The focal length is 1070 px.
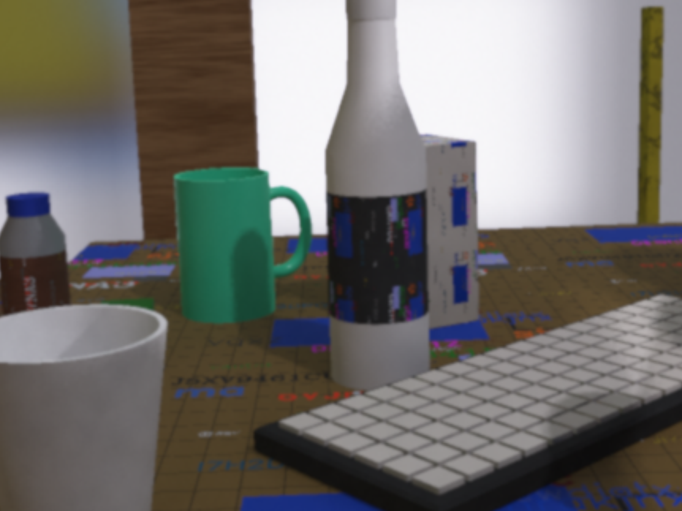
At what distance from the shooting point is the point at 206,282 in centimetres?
77.8

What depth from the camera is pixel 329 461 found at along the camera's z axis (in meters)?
0.499

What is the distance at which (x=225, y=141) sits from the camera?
5.886 feet

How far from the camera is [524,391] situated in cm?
57.0

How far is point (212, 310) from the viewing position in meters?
0.782

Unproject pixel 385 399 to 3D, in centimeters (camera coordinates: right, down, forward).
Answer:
(2.3, 7.5, 56.6)

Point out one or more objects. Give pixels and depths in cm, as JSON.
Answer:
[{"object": "cup", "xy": [68, 424], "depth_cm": 42.1}, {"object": "bottle", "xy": [32, 257], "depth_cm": 74.8}]

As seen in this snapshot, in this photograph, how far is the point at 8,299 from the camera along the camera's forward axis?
0.758 meters

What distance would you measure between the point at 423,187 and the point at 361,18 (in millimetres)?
103

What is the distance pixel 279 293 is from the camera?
0.863 meters

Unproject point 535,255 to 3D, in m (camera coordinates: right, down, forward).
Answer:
(0.176, 0.000, 0.969)

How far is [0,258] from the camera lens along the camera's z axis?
75.5 centimetres

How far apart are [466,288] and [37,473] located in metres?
0.394

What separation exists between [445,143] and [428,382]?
0.201 m
